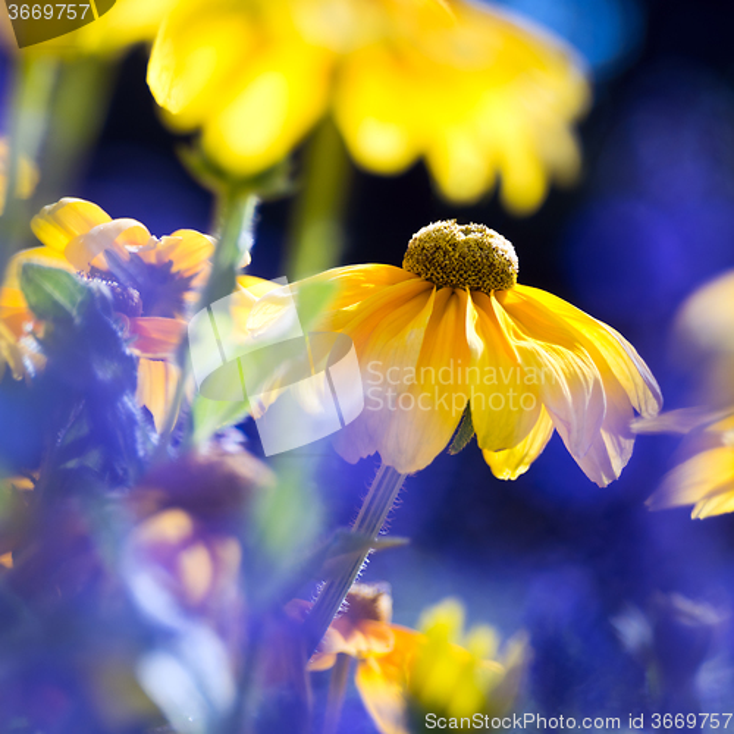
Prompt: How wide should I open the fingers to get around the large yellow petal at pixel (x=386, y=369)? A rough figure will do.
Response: about 1 cm

